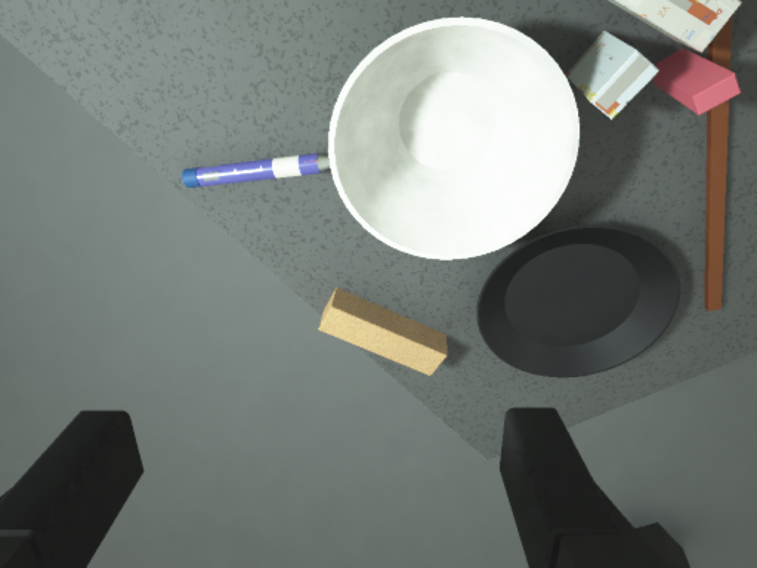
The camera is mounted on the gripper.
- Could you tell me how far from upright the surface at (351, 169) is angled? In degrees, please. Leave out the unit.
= 27
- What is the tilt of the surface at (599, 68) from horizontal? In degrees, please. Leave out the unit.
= 90
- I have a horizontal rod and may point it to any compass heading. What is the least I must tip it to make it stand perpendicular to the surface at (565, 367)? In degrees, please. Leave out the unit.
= 57
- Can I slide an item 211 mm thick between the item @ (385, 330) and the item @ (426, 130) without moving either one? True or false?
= False.
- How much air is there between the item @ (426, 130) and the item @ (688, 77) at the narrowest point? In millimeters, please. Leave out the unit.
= 67
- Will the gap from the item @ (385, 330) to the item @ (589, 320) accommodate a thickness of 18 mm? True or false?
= True.
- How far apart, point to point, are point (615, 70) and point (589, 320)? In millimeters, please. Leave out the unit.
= 273
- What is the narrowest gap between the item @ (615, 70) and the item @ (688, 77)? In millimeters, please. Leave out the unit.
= 26
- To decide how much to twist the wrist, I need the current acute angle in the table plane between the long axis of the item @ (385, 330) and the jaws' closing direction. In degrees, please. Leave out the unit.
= 26
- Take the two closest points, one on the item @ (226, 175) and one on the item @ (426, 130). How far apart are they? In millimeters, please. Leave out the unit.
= 35
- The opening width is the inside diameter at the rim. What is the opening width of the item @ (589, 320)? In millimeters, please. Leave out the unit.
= 185
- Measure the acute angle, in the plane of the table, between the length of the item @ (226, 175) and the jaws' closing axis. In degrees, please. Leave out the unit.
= 8
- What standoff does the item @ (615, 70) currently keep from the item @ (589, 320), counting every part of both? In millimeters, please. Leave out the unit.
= 109
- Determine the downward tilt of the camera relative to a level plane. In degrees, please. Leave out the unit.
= 54
